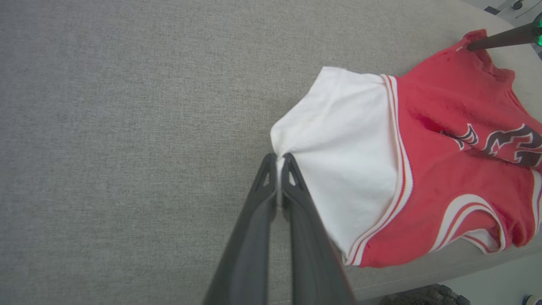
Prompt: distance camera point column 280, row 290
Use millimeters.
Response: 161 millimeters

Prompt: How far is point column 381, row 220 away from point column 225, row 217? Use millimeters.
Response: 117 millimeters

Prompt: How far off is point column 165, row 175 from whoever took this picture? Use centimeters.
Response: 15.5 centimeters

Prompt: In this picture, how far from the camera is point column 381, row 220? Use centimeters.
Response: 15.2 centimeters

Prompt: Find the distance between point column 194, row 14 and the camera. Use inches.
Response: 7.8 inches

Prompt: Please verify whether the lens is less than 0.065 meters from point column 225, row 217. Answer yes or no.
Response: no

